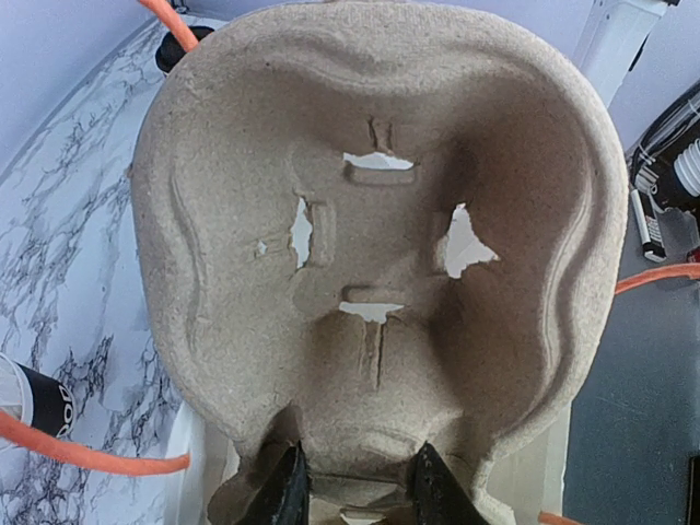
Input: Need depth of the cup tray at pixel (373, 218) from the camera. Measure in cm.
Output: 10 cm.
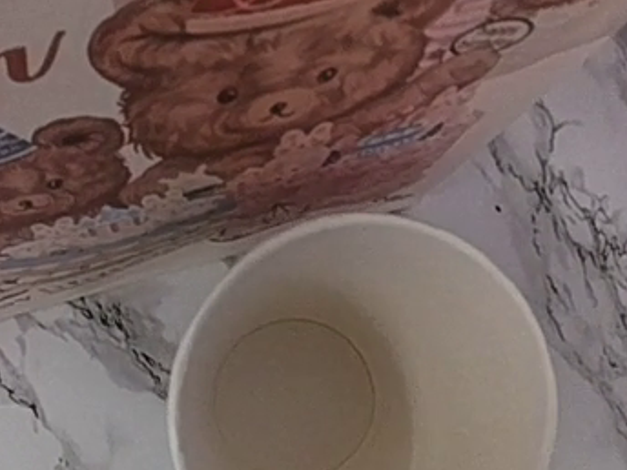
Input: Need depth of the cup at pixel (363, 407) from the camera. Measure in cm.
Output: 23 cm.
